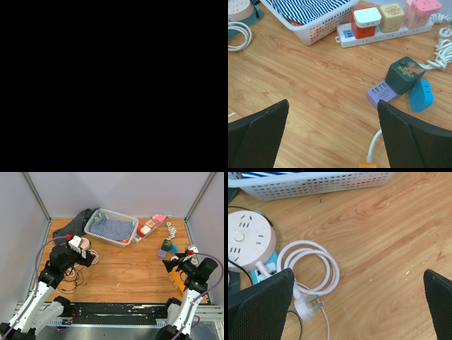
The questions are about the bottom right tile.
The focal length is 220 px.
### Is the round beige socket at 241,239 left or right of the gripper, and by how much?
Just about 0.189 m left.

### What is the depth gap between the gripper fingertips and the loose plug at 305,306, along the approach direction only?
The loose plug at 305,306: 0.053 m.

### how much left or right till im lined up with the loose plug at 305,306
Just about 0.079 m left.

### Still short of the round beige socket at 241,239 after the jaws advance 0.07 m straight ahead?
Yes

